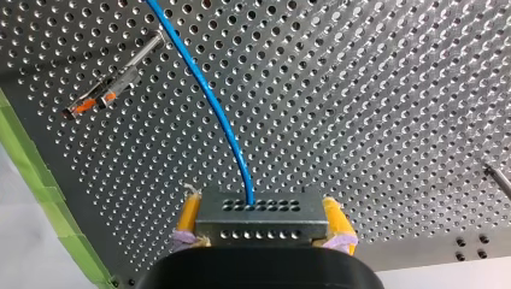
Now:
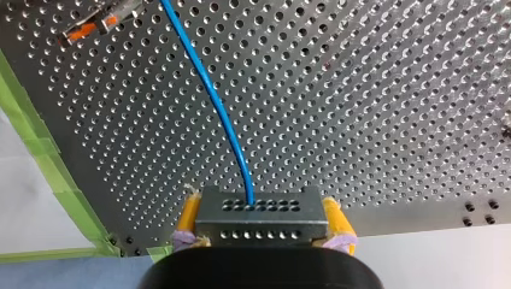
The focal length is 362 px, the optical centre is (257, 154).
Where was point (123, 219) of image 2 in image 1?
[125, 262]
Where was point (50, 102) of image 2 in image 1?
[56, 154]
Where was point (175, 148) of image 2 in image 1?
[174, 193]
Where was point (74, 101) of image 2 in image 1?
[78, 152]
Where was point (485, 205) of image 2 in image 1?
[475, 240]
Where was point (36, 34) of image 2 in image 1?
[46, 94]
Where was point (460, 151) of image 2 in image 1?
[446, 189]
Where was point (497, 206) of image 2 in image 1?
[487, 241]
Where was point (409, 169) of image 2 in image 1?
[398, 207]
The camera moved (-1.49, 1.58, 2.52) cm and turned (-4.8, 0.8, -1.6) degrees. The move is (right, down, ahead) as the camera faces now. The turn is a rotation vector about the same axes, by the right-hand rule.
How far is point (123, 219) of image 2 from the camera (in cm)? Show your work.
In image 1: (125, 262)
Lens distortion: small
Corrected for the turn = (125, 262) rotated by (4.8, -0.8, 1.6) degrees = (120, 226)
Parallax in y = 226 − 219 = 7 px, too small to triangulate
Depth ≈ 55.0 cm
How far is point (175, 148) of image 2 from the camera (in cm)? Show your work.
In image 1: (174, 193)
Lens distortion: small
Corrected for the turn = (174, 193) rotated by (4.8, -0.8, 1.6) degrees = (168, 160)
Parallax in y = 160 − 148 = 12 px
Pixels from centre = 160 − 154 = 6 px
Depth = (focal length × move down − pixels from centre × move ahead) / parallax = (362 × 1.58 − 6 × 2.52) / 12 = (571.96 − 15.12) / 12 = 556.84 / 12 = 46.4 cm
